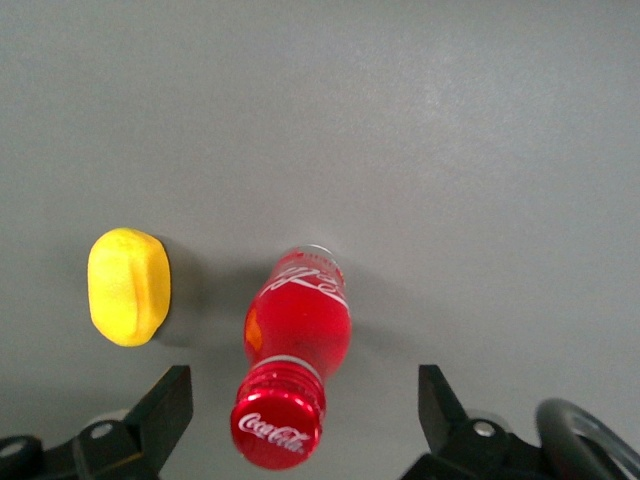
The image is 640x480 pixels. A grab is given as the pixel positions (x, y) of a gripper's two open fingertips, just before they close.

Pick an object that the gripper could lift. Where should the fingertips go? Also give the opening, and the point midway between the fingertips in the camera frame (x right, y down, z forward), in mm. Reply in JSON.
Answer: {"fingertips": [[91, 239], [177, 329]], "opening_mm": 86, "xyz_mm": [-132, 31, 267]}

